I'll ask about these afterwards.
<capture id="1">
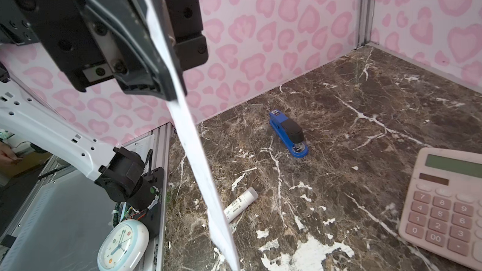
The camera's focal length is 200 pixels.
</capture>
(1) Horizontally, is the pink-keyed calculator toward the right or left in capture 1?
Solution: Right.
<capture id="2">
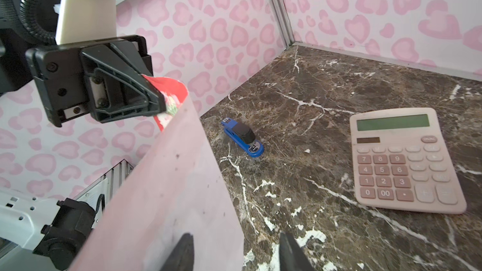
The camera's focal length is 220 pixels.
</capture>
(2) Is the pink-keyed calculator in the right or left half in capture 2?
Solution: Right.
